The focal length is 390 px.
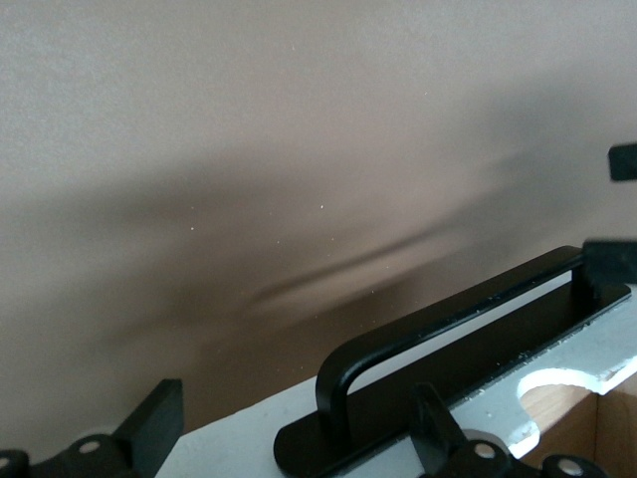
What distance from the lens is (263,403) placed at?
6.75 inches

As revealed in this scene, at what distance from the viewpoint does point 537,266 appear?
195 mm

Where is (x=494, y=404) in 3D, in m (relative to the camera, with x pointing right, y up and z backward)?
(0.074, -0.069, -0.163)

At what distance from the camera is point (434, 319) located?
0.546 feet

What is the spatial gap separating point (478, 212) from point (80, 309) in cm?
34.1

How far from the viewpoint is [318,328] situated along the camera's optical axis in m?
0.32

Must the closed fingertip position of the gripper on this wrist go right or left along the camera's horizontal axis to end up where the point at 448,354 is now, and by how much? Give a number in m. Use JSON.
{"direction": "right", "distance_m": 0.070}

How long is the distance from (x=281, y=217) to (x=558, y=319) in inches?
7.20

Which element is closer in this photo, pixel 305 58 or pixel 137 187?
pixel 137 187

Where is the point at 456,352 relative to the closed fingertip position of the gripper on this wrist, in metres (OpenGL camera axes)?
(0.074, 0.011, -0.018)

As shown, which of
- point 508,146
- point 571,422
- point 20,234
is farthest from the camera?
point 508,146

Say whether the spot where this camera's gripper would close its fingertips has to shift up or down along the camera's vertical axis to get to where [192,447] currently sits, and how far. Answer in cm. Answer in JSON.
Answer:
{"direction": "down", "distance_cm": 2.1}

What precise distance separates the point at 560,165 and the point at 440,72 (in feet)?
0.66

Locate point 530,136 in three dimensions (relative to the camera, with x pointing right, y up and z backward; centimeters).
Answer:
(21.2, 10.8, -38.8)

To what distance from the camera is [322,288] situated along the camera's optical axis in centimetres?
31.3

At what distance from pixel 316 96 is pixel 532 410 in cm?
26.9

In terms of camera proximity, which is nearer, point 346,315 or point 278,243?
point 278,243

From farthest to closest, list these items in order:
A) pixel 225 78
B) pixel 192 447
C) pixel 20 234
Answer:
pixel 225 78 > pixel 20 234 > pixel 192 447

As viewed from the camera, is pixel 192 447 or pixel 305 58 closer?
pixel 192 447

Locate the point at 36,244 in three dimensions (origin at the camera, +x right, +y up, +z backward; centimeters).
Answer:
(-16.2, -0.1, -21.6)

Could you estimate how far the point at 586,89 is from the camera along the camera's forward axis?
41.3cm

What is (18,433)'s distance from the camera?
0.768 feet

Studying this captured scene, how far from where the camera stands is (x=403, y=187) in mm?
327

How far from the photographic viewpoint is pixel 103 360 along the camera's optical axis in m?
0.25

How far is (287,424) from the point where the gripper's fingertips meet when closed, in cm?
1.4

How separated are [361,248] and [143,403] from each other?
0.22 meters

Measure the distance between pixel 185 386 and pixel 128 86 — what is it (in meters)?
0.20
